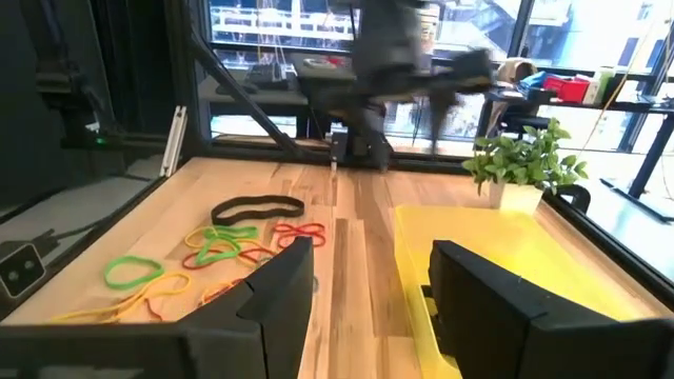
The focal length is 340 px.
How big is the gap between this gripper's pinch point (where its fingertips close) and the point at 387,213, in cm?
46.8

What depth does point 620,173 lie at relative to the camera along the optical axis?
324.2cm

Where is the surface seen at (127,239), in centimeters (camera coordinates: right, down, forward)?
(-28.8, 6.6, 45.3)

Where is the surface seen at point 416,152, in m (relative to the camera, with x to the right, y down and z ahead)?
(0.172, -0.089, 0.795)

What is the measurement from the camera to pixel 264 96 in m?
1.068

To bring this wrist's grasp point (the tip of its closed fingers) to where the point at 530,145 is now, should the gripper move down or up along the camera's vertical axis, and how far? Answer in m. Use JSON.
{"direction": "up", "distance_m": 0.087}

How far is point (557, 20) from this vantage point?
321.4cm

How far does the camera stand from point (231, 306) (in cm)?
6.3

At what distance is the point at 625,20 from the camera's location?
10.432ft

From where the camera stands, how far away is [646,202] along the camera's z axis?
8.656ft

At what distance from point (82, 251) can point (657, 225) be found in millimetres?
3186

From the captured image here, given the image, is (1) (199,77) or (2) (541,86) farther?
(2) (541,86)

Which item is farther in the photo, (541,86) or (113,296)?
(541,86)

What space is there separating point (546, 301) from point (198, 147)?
0.758 metres

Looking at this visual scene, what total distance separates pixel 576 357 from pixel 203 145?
2.528ft

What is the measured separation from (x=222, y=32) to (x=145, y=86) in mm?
1235

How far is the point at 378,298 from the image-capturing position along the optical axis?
0.387 meters

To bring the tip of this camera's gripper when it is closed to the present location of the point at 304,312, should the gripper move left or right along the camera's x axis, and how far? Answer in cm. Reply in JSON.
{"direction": "left", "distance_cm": 2.1}

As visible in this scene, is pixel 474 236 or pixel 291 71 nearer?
pixel 474 236

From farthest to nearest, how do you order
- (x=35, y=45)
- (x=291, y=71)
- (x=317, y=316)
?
(x=291, y=71), (x=35, y=45), (x=317, y=316)

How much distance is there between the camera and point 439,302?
95 mm

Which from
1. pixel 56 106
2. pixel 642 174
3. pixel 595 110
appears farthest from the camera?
pixel 642 174

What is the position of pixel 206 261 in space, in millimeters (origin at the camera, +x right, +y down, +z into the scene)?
(-168, 88, 421)

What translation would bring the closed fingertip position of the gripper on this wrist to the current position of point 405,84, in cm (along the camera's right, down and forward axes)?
(5.5, -12.8, 24.3)

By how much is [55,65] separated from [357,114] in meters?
0.630

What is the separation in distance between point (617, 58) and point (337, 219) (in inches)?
161.37

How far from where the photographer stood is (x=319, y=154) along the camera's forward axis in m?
0.741
